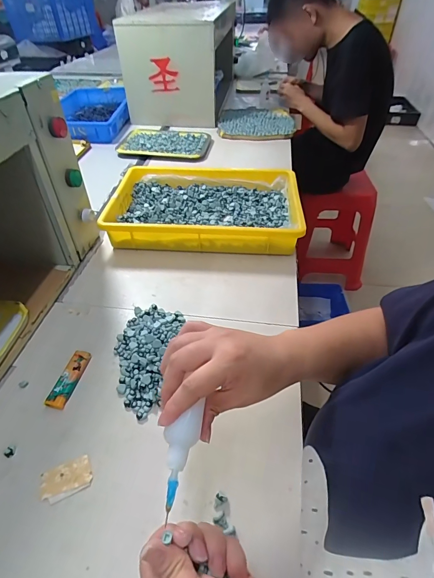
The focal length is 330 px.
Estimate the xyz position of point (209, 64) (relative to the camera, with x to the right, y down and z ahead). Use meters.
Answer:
(-0.022, -0.681, 1.006)

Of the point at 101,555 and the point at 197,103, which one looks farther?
the point at 197,103

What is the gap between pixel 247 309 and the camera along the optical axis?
1.701 ft

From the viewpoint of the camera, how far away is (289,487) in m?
0.341

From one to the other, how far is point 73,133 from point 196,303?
2.717 feet

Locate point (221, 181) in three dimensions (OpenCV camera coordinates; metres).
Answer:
(0.010, -0.245, 0.758)

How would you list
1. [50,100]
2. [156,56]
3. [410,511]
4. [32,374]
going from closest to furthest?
1. [410,511]
2. [32,374]
3. [50,100]
4. [156,56]

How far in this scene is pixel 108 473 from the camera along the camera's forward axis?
350mm

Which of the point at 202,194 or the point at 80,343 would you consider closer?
the point at 80,343

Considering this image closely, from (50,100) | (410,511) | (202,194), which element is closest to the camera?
(410,511)

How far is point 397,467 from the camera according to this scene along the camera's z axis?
23.0 centimetres

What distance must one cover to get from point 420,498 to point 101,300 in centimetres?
47.0

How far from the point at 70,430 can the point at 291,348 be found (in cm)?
26.9

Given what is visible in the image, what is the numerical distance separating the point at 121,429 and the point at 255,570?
19.0 cm

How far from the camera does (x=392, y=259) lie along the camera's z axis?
6.104 feet

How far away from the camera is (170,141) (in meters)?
0.988

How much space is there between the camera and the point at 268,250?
1.991 ft

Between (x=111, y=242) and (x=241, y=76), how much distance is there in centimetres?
141.8

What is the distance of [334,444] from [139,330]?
0.298 meters

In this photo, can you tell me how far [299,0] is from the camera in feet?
3.517

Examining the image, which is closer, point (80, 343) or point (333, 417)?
point (333, 417)

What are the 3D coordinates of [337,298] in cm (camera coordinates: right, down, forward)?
(58.8, 4.8, 162.3)

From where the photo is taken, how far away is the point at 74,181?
0.546 metres
